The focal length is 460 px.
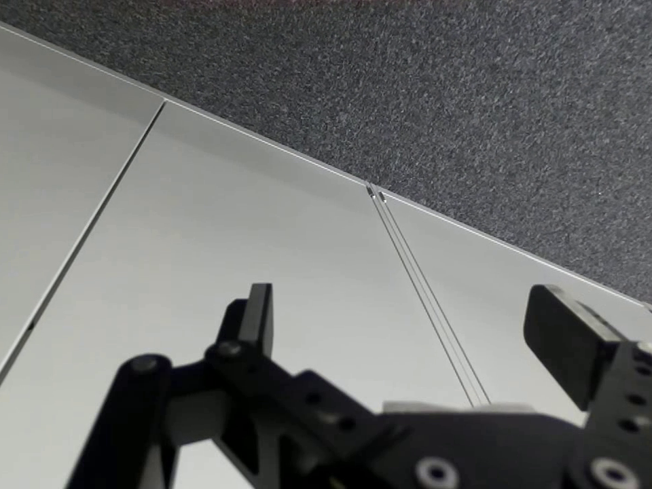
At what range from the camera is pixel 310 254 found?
886 millimetres

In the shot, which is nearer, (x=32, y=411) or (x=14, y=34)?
(x=32, y=411)

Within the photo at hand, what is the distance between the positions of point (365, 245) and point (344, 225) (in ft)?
0.25

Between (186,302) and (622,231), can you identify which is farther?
(622,231)

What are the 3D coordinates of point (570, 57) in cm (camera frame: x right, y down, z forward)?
(70.4, -54.0, 137.5)

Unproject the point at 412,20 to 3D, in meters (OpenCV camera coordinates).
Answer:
(0.231, -0.603, 1.259)

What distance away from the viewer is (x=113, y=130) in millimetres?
927

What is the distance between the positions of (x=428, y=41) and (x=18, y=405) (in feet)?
4.15

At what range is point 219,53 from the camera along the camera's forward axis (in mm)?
1230

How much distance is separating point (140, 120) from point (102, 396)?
0.76m

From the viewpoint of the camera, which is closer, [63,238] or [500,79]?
[63,238]

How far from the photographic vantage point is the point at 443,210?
1588mm

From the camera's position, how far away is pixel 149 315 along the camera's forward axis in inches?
21.83

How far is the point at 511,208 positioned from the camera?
162.2 cm

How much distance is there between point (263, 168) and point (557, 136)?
37.67 inches

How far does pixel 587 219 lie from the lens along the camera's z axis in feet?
5.54

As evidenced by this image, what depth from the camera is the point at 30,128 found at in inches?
30.41

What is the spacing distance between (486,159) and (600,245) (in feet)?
2.02

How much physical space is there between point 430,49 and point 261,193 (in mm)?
676

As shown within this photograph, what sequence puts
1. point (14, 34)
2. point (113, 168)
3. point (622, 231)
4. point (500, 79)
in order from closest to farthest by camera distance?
point (113, 168) → point (14, 34) → point (500, 79) → point (622, 231)

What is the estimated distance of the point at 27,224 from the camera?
0.57 metres

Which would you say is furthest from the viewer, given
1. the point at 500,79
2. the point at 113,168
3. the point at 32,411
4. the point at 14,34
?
the point at 500,79

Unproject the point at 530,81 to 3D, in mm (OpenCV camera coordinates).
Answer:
(597, -478, 1395)
